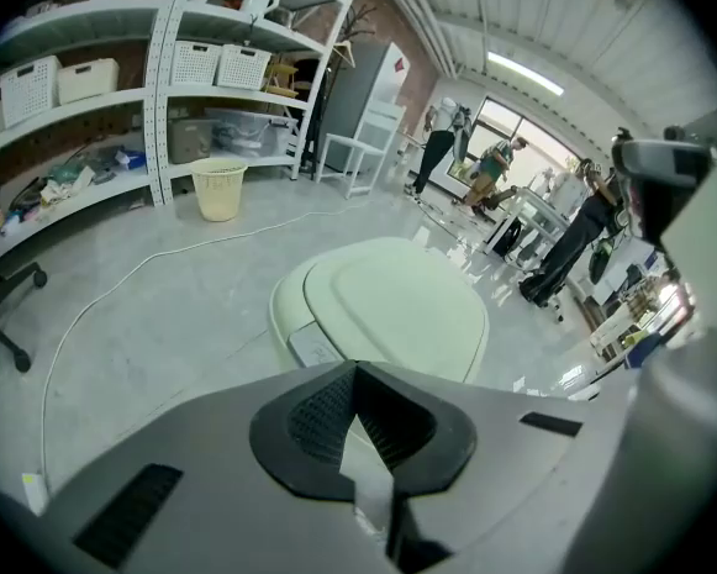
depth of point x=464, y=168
The scene depth at point x=464, y=168 is 3.68 meters.
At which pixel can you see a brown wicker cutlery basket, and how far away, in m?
No brown wicker cutlery basket in view, so I can't say.
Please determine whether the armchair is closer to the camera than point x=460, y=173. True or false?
This photo doesn't show any armchair.
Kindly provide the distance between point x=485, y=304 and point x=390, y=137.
The Euclidean distance from point x=485, y=304 to point x=390, y=137 measures 1.52 meters.
